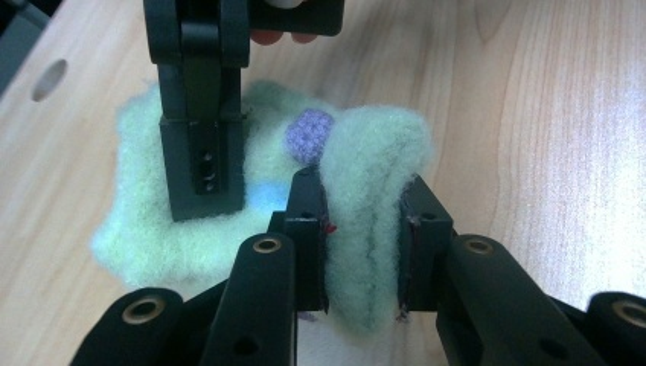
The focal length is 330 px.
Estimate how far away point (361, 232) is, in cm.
8.2
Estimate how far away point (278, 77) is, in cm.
18.9
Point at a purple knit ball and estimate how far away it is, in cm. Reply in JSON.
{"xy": [308, 130], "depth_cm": 9.3}
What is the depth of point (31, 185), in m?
0.260
